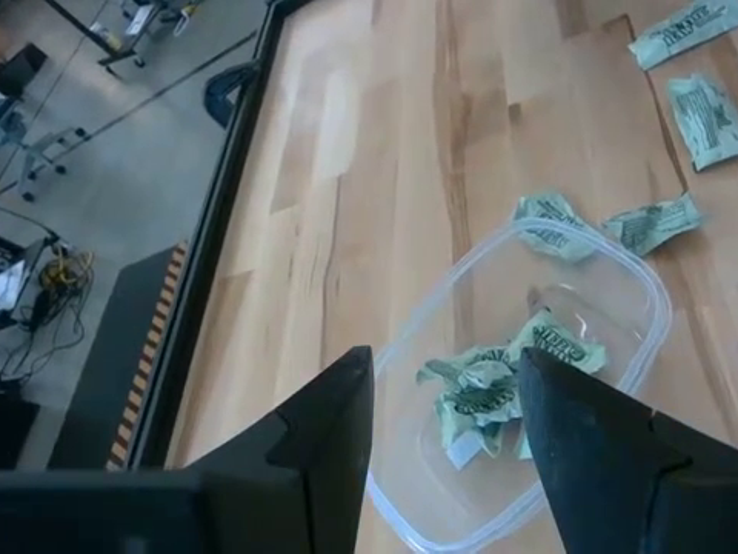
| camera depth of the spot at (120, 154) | 126.9 in. |
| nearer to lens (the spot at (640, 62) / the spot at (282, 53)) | The spot at (640, 62). |
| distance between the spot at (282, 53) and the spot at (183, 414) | 16.3 in. |
